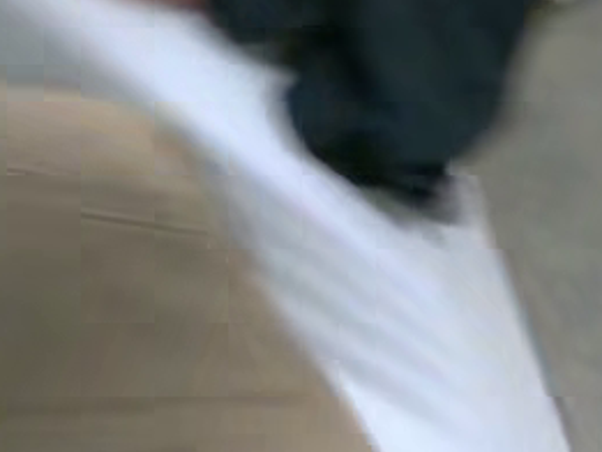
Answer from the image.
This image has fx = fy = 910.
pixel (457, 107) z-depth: 58.9 centimetres
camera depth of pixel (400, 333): 51.5 centimetres
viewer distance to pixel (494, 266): 80.2 centimetres
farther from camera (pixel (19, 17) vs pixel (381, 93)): Pixel (381, 93)
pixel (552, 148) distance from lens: 84.7 centimetres
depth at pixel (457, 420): 52.2 centimetres
